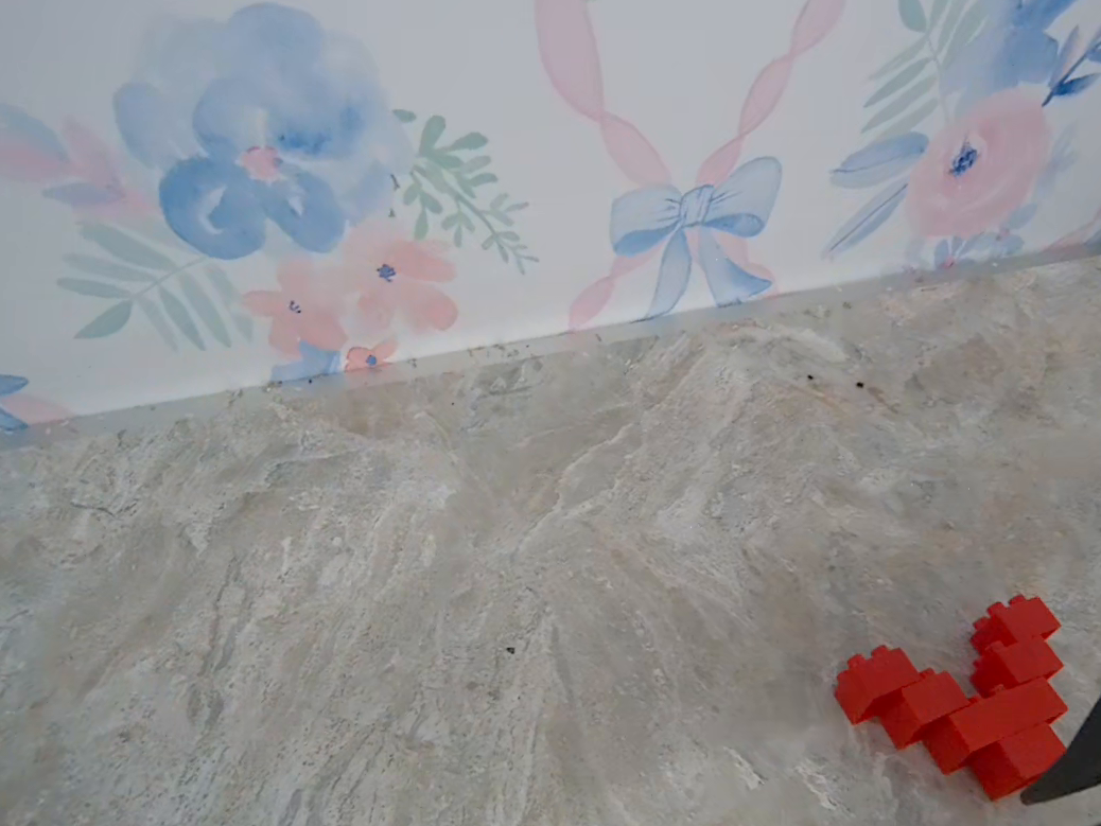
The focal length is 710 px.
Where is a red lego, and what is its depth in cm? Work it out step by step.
Position in the image: (876, 673)
Edge pixels: (840, 704), (906, 654)
Span in pixels = √((906 − 840)² + (704 − 654)²) = 83 px
Actual span ≈ 4.3 cm
Distance = focal length × actual span / span in pixels = 710 × 4.3 / 83 = 36.8 cm
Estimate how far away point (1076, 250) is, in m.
0.718
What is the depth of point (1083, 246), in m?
0.726
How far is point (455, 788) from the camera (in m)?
0.358
